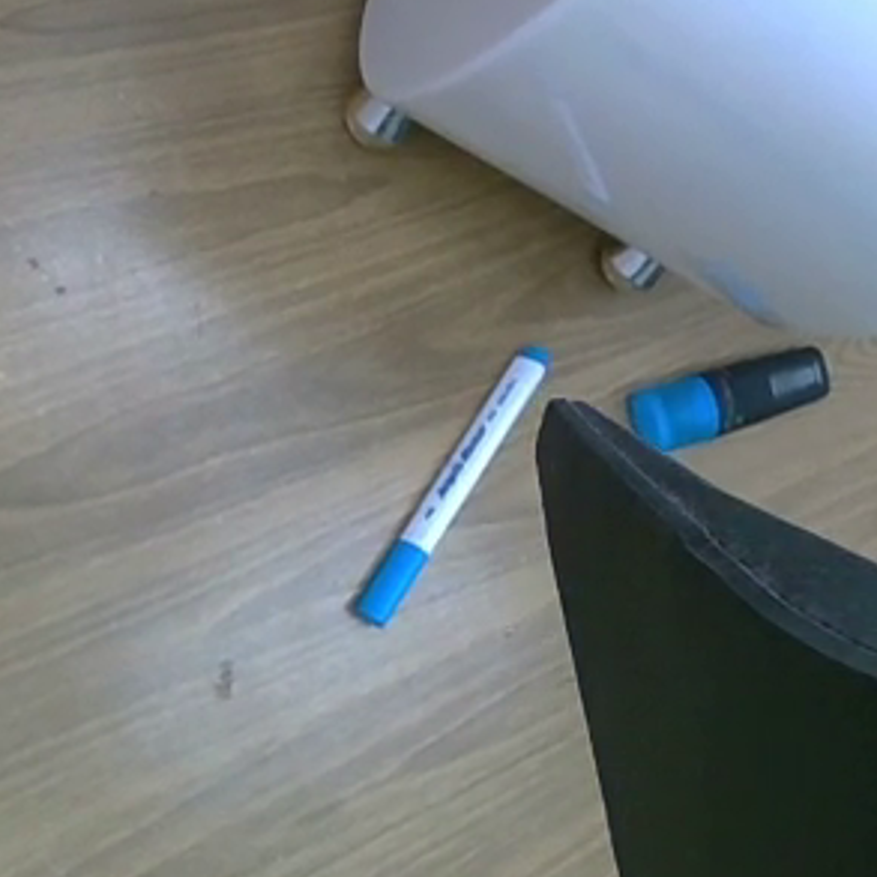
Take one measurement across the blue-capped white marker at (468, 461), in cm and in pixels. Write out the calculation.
Actual size ≈ 12.3 cm
Edge pixels: (366, 621), (540, 349)
Apparent size = √((540 − 366)² + (621 − 349)²) = 323 px
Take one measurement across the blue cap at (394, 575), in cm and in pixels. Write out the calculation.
Actual size ≈ 3.1 cm
Edge pixels: (366, 621), (414, 545)
Apparent size = √((414 − 366)² + (621 − 545)²) = 90 px
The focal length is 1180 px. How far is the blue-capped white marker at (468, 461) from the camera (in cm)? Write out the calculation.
Distance = focal length × actual size / apparent size = 1180 × 12.3 / 323 = 44.9 cm
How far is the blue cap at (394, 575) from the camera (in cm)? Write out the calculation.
Distance = focal length × actual size / apparent size = 1180 × 3.1 / 90 = 40.6 cm
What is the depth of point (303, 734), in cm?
40.0
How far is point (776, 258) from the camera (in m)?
0.345
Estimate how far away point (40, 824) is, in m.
0.361
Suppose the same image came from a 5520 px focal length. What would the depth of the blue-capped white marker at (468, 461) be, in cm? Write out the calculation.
Distance = focal length × actual size / apparent size = 5520 × 12.3 / 323 = 210.2 cm
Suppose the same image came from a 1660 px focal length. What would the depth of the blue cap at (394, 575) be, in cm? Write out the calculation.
Distance = focal length × actual size / apparent size = 1660 × 3.1 / 90 = 57.2 cm
